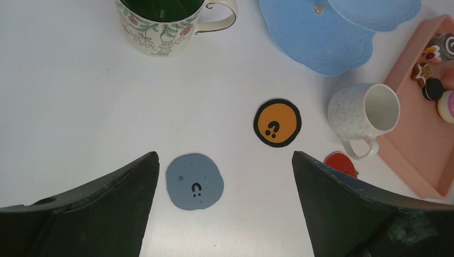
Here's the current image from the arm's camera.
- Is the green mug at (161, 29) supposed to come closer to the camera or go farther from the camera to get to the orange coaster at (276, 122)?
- farther
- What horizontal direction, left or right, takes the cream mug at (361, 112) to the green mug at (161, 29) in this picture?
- left
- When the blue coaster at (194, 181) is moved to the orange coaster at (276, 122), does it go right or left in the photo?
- right
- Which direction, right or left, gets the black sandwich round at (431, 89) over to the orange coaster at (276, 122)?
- left
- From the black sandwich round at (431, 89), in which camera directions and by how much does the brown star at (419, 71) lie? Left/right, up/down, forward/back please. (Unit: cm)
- left by 3 cm / up by 4 cm / back by 1 cm
